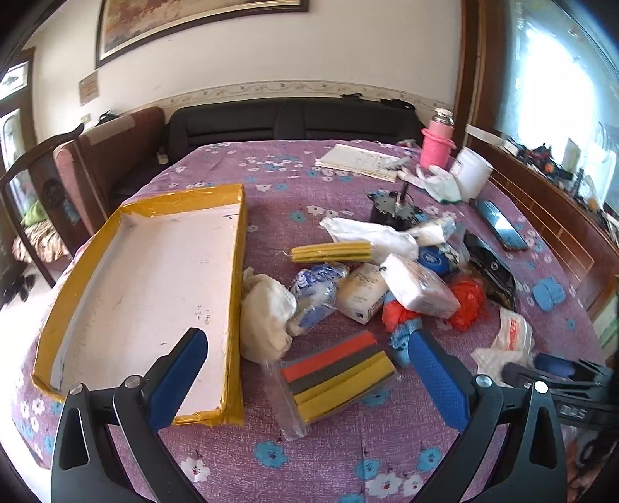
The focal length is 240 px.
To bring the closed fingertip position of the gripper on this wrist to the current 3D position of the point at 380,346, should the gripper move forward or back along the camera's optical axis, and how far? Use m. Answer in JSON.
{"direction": "forward", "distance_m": 0.046}

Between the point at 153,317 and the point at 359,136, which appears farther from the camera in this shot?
the point at 359,136

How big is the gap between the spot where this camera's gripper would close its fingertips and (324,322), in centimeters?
9.1

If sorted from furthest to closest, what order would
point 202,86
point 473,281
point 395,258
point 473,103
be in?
1. point 202,86
2. point 473,103
3. point 473,281
4. point 395,258

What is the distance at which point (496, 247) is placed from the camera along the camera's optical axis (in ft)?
1.052

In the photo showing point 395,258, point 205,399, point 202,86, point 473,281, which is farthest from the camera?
point 202,86

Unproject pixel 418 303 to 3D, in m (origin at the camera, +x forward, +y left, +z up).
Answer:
(0.170, -0.086, -0.034)

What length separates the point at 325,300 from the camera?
0.619 ft

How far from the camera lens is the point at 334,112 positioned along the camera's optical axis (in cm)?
131.1

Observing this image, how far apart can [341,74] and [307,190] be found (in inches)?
58.86

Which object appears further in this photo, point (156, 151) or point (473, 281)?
point (156, 151)

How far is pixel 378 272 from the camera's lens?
234 millimetres

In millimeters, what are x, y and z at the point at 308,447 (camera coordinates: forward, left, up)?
(131, 0, -134)

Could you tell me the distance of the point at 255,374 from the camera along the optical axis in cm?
17.3

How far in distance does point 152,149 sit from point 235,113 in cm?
64.0

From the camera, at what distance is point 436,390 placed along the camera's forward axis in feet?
0.242

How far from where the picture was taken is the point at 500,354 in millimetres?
150

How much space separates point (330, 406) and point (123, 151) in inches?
63.46

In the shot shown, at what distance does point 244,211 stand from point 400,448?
0.310 metres

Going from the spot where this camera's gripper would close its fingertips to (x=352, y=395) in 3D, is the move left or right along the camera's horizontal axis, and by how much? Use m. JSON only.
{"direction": "right", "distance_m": 0.032}

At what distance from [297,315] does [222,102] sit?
1.702 meters

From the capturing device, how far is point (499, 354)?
0.151 meters

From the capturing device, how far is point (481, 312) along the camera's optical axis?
206mm

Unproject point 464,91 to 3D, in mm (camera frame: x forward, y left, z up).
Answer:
(1056, -1072, 1162)

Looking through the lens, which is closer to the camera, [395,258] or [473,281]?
[395,258]

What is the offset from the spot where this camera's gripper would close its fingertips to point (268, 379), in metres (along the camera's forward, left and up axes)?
(0.038, 0.031, -0.059)
